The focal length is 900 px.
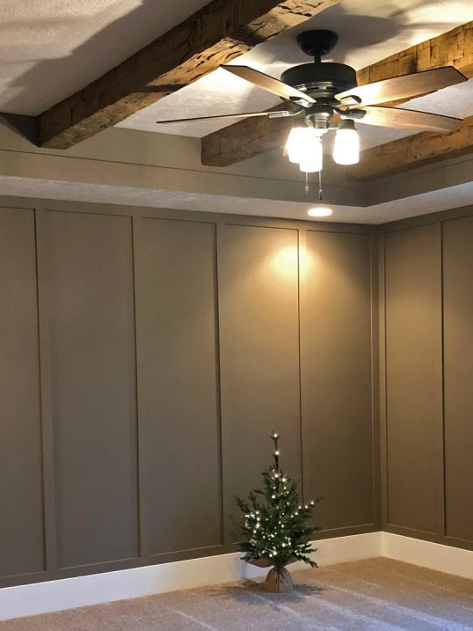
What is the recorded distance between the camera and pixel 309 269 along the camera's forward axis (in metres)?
6.47

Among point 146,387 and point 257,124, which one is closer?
point 257,124

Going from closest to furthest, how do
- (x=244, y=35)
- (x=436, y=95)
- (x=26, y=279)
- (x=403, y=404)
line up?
(x=244, y=35), (x=436, y=95), (x=26, y=279), (x=403, y=404)

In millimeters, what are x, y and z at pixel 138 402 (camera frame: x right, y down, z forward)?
(-620, 550, 5725)

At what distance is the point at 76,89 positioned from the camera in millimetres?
4243

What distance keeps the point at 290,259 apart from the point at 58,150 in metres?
2.10

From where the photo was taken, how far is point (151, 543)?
574 centimetres

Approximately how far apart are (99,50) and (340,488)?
12.9 ft

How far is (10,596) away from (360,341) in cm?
303

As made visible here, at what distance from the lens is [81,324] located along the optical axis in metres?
5.55

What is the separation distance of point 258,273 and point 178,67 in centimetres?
294

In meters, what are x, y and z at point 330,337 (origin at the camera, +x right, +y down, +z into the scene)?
(0.68, 0.16, 6.56)

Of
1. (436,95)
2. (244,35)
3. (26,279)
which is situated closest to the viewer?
(244,35)

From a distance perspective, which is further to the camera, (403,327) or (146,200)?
(403,327)

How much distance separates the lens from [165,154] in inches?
206

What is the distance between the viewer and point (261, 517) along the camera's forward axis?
5729 mm

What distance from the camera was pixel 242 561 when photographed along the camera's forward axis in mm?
6036

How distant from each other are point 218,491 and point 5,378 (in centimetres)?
164

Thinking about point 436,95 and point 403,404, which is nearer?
point 436,95

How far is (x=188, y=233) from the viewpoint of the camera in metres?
5.95

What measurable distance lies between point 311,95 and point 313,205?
2.31 m

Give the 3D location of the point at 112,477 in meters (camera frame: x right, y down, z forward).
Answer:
(-0.76, 1.00, 5.62)

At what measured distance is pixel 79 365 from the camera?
18.1ft
